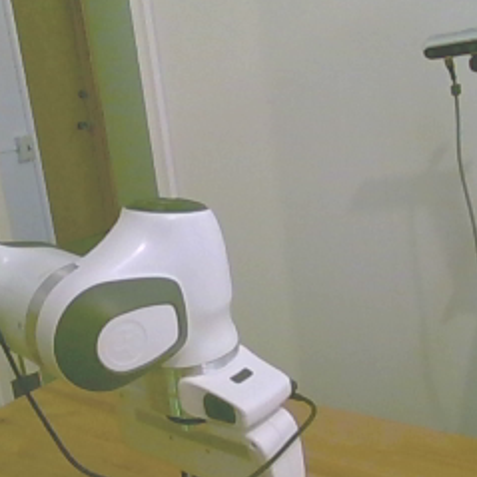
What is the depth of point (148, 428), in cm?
73.3
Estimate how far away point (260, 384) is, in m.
0.64
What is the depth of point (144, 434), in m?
0.74
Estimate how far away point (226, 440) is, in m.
0.67
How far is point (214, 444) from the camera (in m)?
0.68
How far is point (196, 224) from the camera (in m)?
0.61
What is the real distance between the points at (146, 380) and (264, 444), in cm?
11.6
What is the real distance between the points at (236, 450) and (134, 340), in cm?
15.2
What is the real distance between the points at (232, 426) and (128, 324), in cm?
13.4
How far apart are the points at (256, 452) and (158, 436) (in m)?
0.12
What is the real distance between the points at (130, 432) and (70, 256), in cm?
20.9
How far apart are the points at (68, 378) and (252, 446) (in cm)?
16.6
